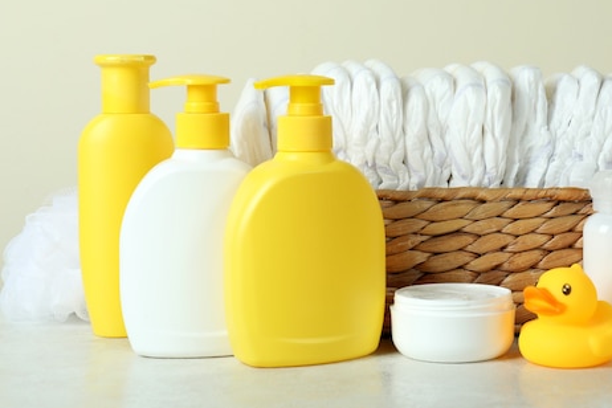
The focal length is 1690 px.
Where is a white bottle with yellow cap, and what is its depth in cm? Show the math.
Pixel: (182, 235)
Edges: (166, 357), (203, 76)
Size in the image = sqrt((203 - 166)**2 + (357 - 76)**2) = 283 px
Physical size ~ 17.5 cm
Depth = focal length * physical size / size in the image = 1690 * 17.5 / 283 = 104.5 cm
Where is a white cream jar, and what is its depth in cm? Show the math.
Pixel: (453, 322)
Edges: (392, 322), (514, 321)
Size in the image = sqrt((514 - 392)**2 + (322 - 321)**2) = 122 px
Physical size ~ 7.4 cm
Depth = focal length * physical size / size in the image = 1690 * 7.4 / 122 = 102.5 cm
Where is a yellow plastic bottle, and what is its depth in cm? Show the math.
Pixel: (305, 248)
Edges: (302, 364), (305, 76)
Size in the image = sqrt((305 - 302)**2 + (364 - 76)**2) = 288 px
Physical size ~ 17.5 cm
Depth = focal length * physical size / size in the image = 1690 * 17.5 / 288 = 102.7 cm
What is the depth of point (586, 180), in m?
1.096
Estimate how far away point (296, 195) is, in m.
1.014
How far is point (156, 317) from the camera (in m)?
1.046
